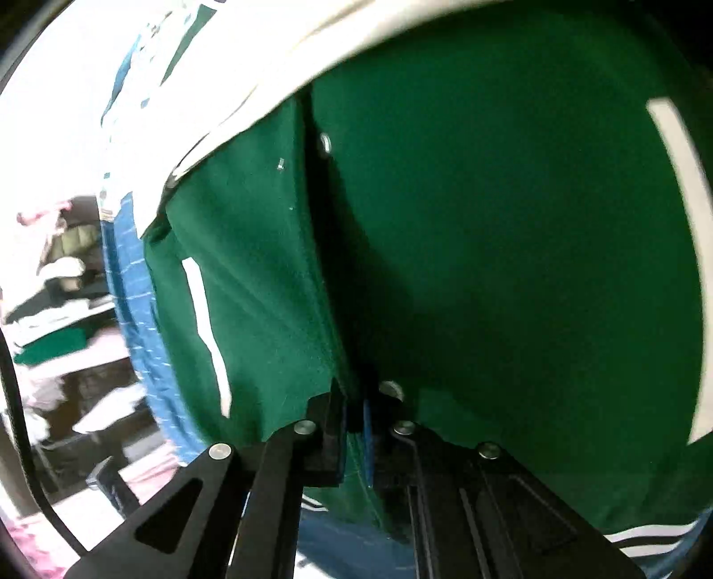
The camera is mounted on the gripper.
**Question:** What is the depth value of the jacket seen at column 490, row 222, in meters? A rough figure will do.
**Answer:** 0.09 m

**Question:** What is the depth value of the spot at pixel column 308, row 114, in meters? A rough figure will do.
**Answer:** 0.10 m

**Question:** What is the depth value of the spot at pixel column 397, row 163, in meters? A rough figure will do.
**Answer:** 0.10 m

**Question:** What is the depth value of the spot at pixel column 448, row 299, in meters? A rough figure will do.
**Answer:** 0.11 m

**Question:** What is the depth value of the spot at pixel column 553, row 409, in meters? A rough figure will do.
**Answer:** 0.10 m

